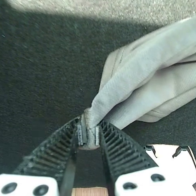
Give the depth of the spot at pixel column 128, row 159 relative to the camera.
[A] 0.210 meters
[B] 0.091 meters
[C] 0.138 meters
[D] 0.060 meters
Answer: [B]
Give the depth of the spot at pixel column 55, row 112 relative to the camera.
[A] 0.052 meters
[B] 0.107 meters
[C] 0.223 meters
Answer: [C]
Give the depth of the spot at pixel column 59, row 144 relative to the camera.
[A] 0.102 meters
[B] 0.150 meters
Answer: [A]
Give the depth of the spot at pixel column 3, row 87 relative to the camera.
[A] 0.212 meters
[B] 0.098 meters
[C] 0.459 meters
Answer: [A]
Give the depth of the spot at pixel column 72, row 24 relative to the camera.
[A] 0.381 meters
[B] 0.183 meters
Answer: [B]
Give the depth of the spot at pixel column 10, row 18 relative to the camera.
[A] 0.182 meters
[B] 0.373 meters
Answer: [A]
